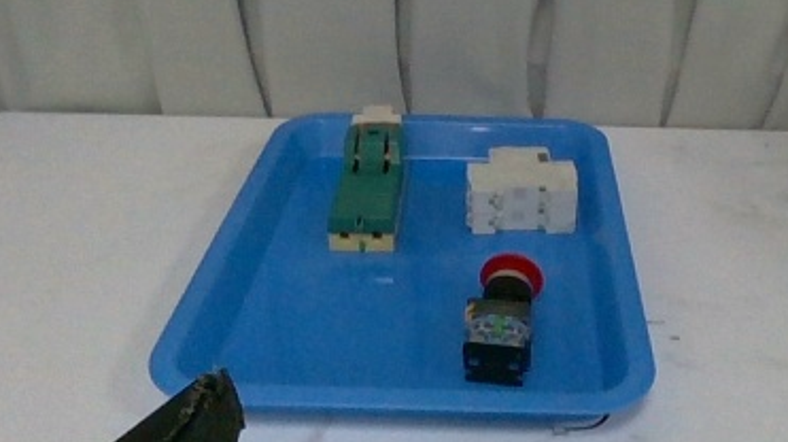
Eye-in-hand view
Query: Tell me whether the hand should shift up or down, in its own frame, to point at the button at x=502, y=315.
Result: You'd move down.
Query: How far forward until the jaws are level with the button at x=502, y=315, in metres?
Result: Close to 0.295 metres.
